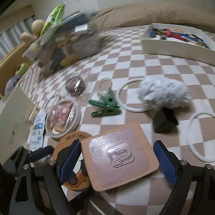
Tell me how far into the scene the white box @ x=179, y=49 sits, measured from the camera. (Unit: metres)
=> Depth: 0.191 m.
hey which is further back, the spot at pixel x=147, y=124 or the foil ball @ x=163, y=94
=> The farther one is the spot at pixel x=147, y=124.
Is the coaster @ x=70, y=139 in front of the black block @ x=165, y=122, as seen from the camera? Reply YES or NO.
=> NO
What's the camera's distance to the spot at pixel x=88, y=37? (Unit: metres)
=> Close to 0.330 m.
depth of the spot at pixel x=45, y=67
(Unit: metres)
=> I'd say 0.427 m.
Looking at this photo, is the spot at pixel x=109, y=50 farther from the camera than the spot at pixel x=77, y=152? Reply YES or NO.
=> YES
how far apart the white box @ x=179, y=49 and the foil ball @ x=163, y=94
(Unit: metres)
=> Around 0.207 m, point to point.
